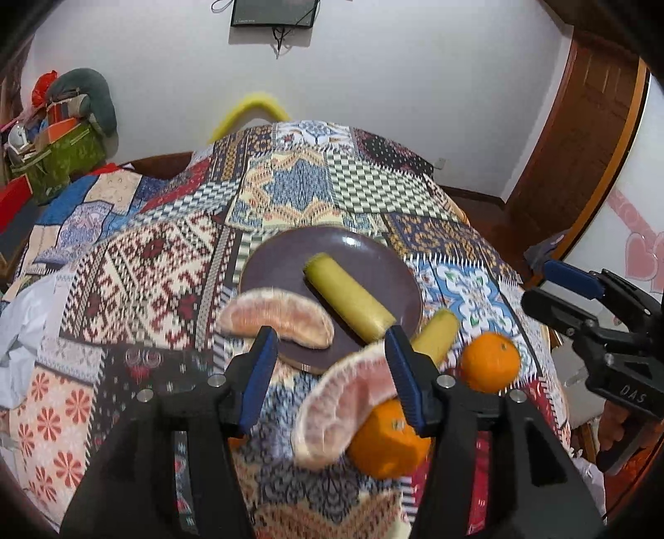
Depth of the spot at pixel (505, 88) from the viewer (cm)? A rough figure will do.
Looking through the camera, the spot at pixel (505, 88) is about 115cm away.
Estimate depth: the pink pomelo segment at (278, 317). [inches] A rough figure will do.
The estimated depth of the pink pomelo segment at (278, 317) from the camera is 9in.
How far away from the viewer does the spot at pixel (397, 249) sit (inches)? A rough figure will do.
Along the camera's viewing axis, the spot at pixel (397, 249) is 14in out.
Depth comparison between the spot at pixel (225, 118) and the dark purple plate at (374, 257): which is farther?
As for the spot at pixel (225, 118) and the dark purple plate at (374, 257), the farther away is the spot at pixel (225, 118).
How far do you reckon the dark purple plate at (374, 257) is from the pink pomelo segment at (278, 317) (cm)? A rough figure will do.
Taking depth into account, the dark purple plate at (374, 257) and the pink pomelo segment at (278, 317) are 15cm apart.
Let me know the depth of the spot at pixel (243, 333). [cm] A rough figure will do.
The camera is separated from the spot at pixel (243, 333) by 20cm.
